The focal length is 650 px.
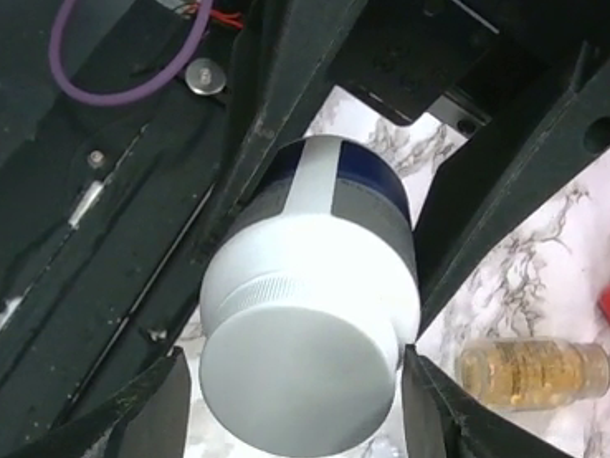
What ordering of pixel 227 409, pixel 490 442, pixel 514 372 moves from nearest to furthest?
pixel 490 442 → pixel 227 409 → pixel 514 372

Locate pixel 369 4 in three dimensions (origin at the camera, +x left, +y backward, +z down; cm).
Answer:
(-1.8, -18.1, -6.0)

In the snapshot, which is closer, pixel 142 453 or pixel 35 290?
pixel 142 453

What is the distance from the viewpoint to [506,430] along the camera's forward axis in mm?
94

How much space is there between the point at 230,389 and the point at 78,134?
0.378 meters

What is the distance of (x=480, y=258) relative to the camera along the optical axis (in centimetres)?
16.2

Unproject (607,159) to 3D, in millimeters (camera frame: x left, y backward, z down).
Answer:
(-253, -542, -58)

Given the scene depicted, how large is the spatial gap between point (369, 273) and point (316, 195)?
24 millimetres

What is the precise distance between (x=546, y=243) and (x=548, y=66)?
13.97 inches

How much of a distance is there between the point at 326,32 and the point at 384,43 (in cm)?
4.6

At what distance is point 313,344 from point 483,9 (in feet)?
0.330

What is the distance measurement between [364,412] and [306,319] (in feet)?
0.078

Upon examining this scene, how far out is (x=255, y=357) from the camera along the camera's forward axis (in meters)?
0.122

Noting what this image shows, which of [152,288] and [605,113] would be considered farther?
[152,288]

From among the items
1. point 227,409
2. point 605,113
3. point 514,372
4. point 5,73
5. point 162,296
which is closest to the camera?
point 227,409

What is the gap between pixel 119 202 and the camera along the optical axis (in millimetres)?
453

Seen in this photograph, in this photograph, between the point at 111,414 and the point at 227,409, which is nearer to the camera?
the point at 111,414

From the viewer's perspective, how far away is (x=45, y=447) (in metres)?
0.092

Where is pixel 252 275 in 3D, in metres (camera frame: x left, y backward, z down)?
(0.011, -0.131, 0.010)

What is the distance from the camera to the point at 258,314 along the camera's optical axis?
11.8 centimetres

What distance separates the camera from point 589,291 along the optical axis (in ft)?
1.629

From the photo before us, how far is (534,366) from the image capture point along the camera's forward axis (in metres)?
0.413

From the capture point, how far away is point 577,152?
15.5cm
